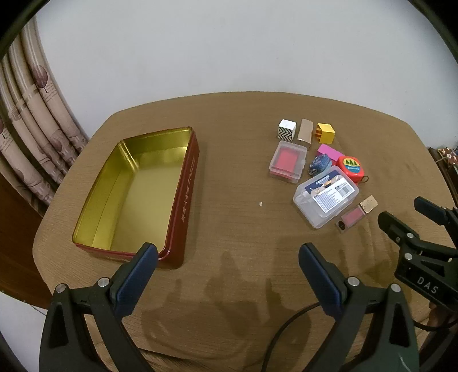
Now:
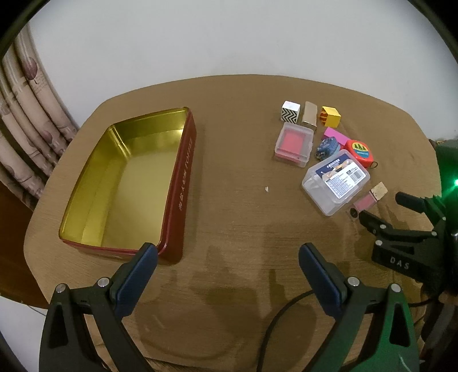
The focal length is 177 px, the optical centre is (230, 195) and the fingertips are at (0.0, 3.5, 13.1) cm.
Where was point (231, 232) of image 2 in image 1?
[228, 242]
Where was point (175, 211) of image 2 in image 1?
[178, 221]
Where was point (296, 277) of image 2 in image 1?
[291, 285]
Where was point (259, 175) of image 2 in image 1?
[254, 191]
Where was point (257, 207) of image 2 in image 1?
[252, 219]
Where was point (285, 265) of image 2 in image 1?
[279, 274]
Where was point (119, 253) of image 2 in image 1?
[127, 256]
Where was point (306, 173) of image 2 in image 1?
[296, 189]
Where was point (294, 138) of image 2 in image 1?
[289, 156]
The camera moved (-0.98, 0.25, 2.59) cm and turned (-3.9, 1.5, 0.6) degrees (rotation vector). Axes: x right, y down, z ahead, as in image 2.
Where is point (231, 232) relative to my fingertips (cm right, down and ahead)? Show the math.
Match in image 1: (228, 242)
Lens distortion: small
Corrected for the turn = (228, 242) rotated by (3.9, -1.5, -0.6) degrees = (224, 229)
Disparity in x = 224 - 231 = -7 px, too small to triangulate
Estimated depth ≈ 20.7 cm
Right of the camera = (x - centre x) × depth / focal length = (231 - 230) × 20.7 / 177 = 0.1 cm
Down from the camera = (y - centre y) × depth / focal length = (232 - 195) × 20.7 / 177 = 4.3 cm
Offset = (right, down, depth) - fingertips = (0.1, 4.3, 20.7) - (0.0, 3.5, 13.1) = (0.1, 0.8, 7.6) cm
If I closed now, would that point be between the fingertips? no
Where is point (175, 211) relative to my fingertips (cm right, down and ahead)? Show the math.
Match in image 1: (178, 221)
Lens distortion: small
Corrected for the turn = (178, 221) rotated by (3.9, -1.5, -0.6) degrees = (174, 210)
Disparity in x = 174 - 175 = -1 px, too small to triangulate
Estimated depth ≈ 18.4 cm
Right of the camera ≈ -6.0 cm
Down from the camera ≈ 1.7 cm
Offset = (right, down, depth) - fingertips = (-6.0, 1.7, 18.4) - (0.0, 3.5, 13.1) = (-6.0, -1.8, 5.3) cm
If I closed now, would that point be between the fingertips? no
